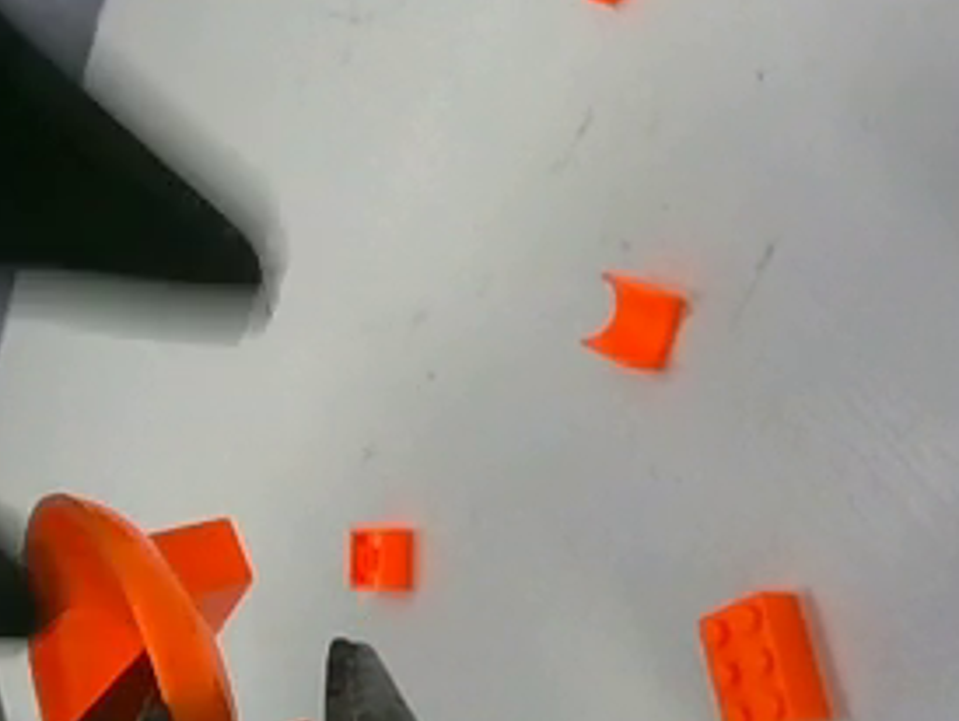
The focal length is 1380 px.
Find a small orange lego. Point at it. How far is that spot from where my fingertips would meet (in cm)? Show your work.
Where the fingertips would meet: at (258, 671), depth: about 14.9 cm
Small orange lego: at (757, 645), depth: about 24.2 cm
Forward = object depth - fingertip depth = 24.2 - 14.9 = 9.3 cm
Right of the fingertips: about 8.4 cm
Down from the fingertips: about 0.7 cm
Straight-line distance = sqrt(forward^2 + right^2 + down^2) = sqrt(9.3^2 + 8.4^2 + 0.7^2) = 12.6 cm
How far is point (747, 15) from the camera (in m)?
0.262
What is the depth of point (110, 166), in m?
0.151
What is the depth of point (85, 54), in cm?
62.0
